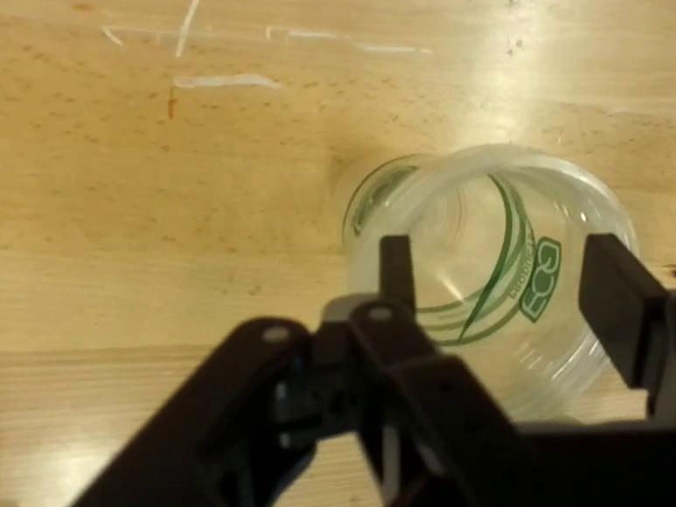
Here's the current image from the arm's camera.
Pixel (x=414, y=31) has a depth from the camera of 0.285 m.
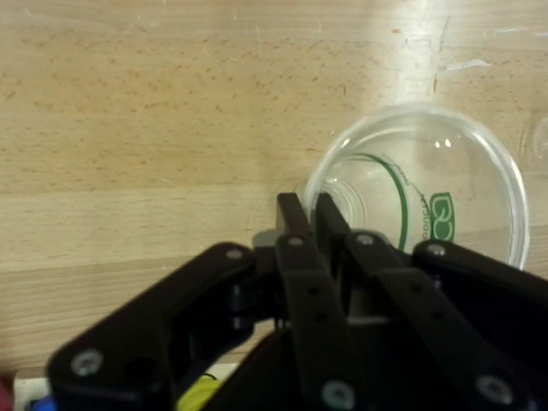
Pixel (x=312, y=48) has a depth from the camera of 0.253 m.
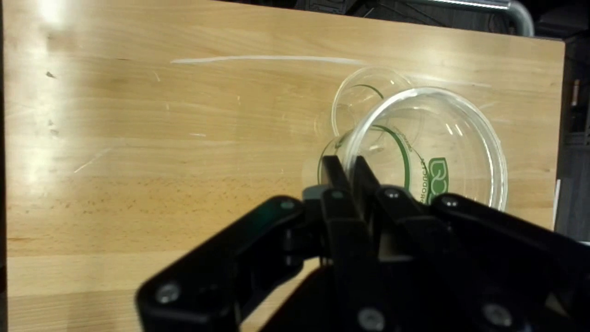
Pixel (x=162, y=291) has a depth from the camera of 0.079 m.
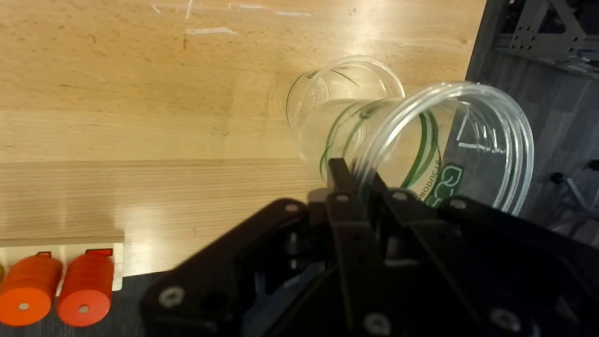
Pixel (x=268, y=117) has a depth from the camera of 0.338 m.
